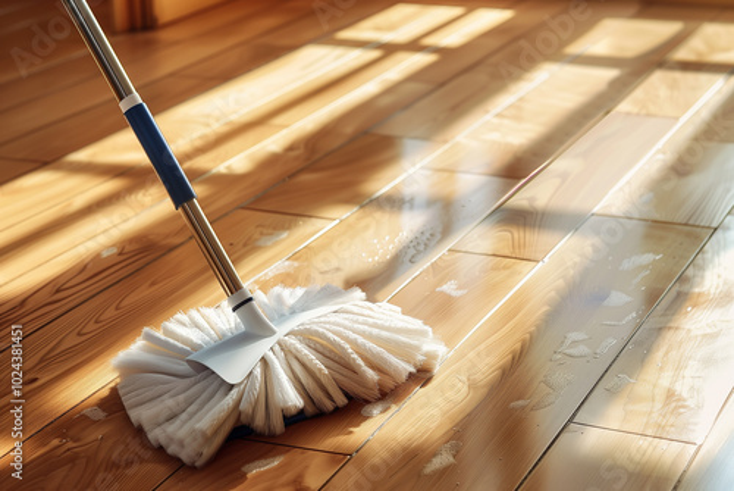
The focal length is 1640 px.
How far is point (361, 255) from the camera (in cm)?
211.8
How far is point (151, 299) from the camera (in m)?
2.023
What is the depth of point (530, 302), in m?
1.936
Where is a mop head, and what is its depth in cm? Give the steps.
Pixel: (278, 377)
Edge pixels: (122, 400), (430, 332)
Apparent size = √((430 - 122)² + (400 - 332)²) = 315 px
Physical size ≈ 32.9 cm
Distance = focal length · physical size / apparent size = 1640 · 32.9 / 315 = 171.3 cm
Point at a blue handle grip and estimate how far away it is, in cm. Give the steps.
Pixel: (160, 155)
Edge pixels: (132, 106), (185, 202)
Apparent size = √((185 - 132)² + (202 - 106)²) = 110 px
Physical size ≈ 11.6 cm
Distance = focal length · physical size / apparent size = 1640 · 11.6 / 110 = 172.9 cm
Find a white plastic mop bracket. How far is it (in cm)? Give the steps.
Pixel: (250, 338)
Edge pixels: (194, 368), (342, 303)
Apparent size = √((342 - 194)² + (368 - 303)²) = 162 px
Physical size ≈ 17.0 cm
Distance = focal length · physical size / apparent size = 1640 · 17.0 / 162 = 172.1 cm
